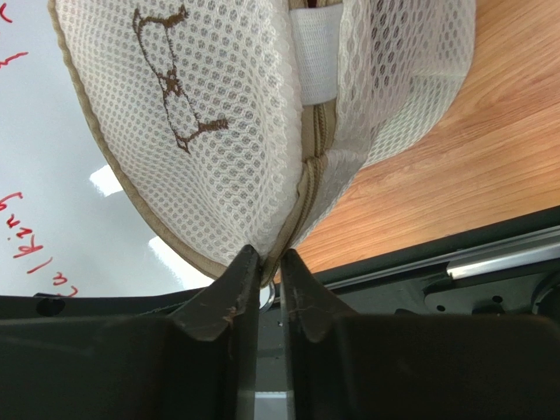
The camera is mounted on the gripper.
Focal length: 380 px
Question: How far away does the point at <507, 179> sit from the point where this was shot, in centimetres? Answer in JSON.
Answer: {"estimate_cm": 22.8}

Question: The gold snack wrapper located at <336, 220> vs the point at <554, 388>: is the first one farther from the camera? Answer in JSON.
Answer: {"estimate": null}

